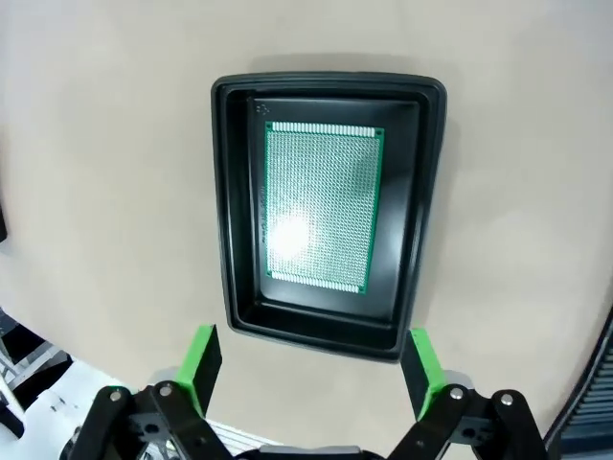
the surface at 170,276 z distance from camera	30.4 cm
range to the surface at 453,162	20.0 cm
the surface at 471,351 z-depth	24.4 cm
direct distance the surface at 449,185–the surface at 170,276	25.2 cm
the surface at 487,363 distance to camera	24.4 cm
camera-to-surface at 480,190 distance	20.1 cm
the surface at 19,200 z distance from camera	35.3 cm
